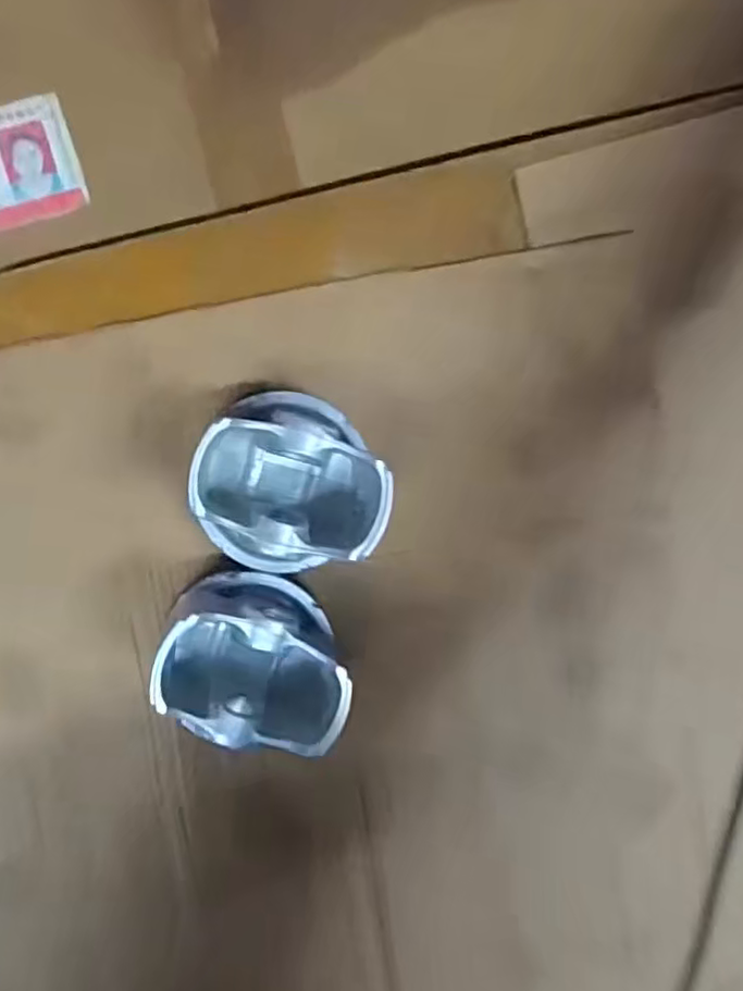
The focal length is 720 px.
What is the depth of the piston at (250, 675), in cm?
31.4
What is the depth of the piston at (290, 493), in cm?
31.0
